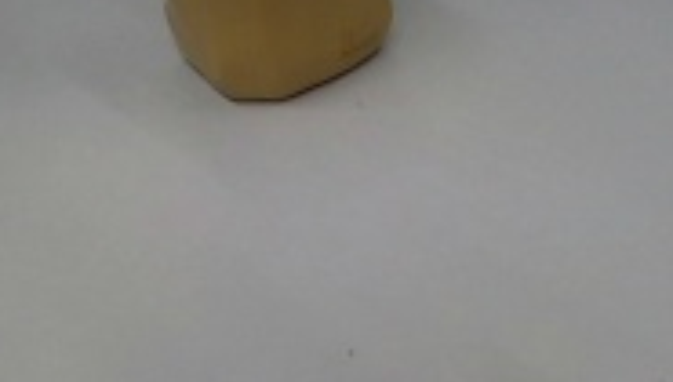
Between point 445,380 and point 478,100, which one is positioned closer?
point 445,380

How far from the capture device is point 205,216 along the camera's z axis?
0.836 ft

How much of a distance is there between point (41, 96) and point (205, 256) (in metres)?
0.121

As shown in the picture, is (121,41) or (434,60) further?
(121,41)

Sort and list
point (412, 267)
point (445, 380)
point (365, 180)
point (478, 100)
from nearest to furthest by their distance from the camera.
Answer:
1. point (445, 380)
2. point (412, 267)
3. point (365, 180)
4. point (478, 100)

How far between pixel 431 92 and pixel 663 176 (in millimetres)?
85

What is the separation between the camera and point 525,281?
0.743ft

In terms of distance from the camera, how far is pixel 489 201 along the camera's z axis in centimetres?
25.2

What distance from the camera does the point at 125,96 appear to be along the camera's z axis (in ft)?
1.018

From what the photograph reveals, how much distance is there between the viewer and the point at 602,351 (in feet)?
0.679

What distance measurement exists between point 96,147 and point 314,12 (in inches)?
3.61

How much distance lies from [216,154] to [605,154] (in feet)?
0.426

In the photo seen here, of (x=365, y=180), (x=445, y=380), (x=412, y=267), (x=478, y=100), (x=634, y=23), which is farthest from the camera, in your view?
(x=634, y=23)

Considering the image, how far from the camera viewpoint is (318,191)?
0.260 meters

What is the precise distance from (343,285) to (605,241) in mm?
77

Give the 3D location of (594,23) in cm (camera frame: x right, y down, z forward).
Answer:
(10.0, -6.4, 32.5)

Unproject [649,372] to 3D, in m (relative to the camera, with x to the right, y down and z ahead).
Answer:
(0.078, 0.046, 0.201)

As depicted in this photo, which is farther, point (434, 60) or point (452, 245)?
point (434, 60)

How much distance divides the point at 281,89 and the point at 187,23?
4.1 cm

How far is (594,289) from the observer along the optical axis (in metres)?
0.223

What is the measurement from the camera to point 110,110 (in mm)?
303

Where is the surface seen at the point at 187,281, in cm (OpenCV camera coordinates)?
(-4.5, 2.8, 23.4)

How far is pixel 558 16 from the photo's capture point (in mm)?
331
